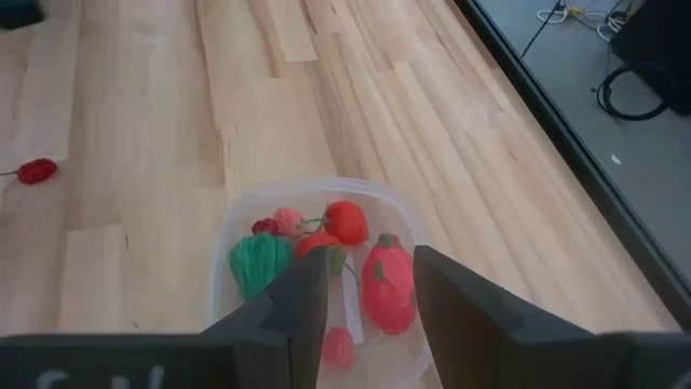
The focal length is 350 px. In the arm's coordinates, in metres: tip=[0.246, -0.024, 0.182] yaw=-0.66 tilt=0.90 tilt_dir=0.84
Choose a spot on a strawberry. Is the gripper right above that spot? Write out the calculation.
Strawberry: pixel (339, 346)
Going straight down, the gripper lands at: (335, 342)
Offset right in the picture ≈ 0.004 m
Offset up in the picture ≈ -0.003 m
Picture right, in the arm's axes = (cos(yaw), sin(yaw)) = (cos(-0.66), sin(-0.66)) = (0.790, -0.613)
Picture up, in the arm's axes = (-sin(yaw), cos(yaw)) = (0.613, 0.790)
Move = offset right × picture right + offset up × picture up = 0.004 × (0.790, -0.613) + (-0.003) × (0.613, 0.790) = (0.001, -0.005) m
New position = tip + move = (0.246, -0.024) + (0.001, -0.005) = (0.247, -0.029) m
Distance to move = √(0.001² + (-0.005)²) = 0.005 m
Lined up (within 0.02 m)? 0.005 < 0.02, so yes
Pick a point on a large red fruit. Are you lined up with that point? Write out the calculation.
Large red fruit: pixel (390, 306)
Going straight down, the gripper lands at: (335, 342)
Offset right in the picture ≈ 0.040 m
Offset up in the picture ≈ 0.023 m
Picture right, in the arm's axes = (cos(yaw), sin(yaw)) = (cos(-0.66), sin(-0.66)) = (0.790, -0.613)
Picture up, in the arm's axes = (-sin(yaw), cos(yaw)) = (0.613, 0.790)
Move = offset right × picture right + offset up × picture up = 0.040 × (0.790, -0.613) + 0.023 × (0.613, 0.790) = (0.046, -0.006) m
New position = tip + move = (0.246, -0.024) + (0.046, -0.006) = (0.292, -0.030) m
Distance to move = √(0.046² + (-0.006)²) = 0.046 m
Lined up (within 0.02 m)? 0.046 ≥ 0.02, so no
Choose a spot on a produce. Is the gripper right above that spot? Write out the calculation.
Produce: pixel (260, 255)
Going straight down, the gripper lands at: (335, 342)
Offset right in the picture ≈ -0.058 m
Offset up in the picture ≈ 0.057 m
Picture right, in the arm's axes = (cos(yaw), sin(yaw)) = (cos(-0.66), sin(-0.66)) = (0.790, -0.613)
Picture up, in the arm's axes = (-sin(yaw), cos(yaw)) = (0.613, 0.790)
Move = offset right × picture right + offset up × picture up = -0.058 × (0.790, -0.613) + 0.057 × (0.613, 0.790) = (-0.011, 0.081) m
New position = tip + move = (0.246, -0.024) + (-0.011, 0.081) = (0.235, 0.057) m
Distance to move = √((-0.011)² + 0.081²) = 0.082 m
Lined up (within 0.02 m)? 0.082 ≥ 0.02, so no
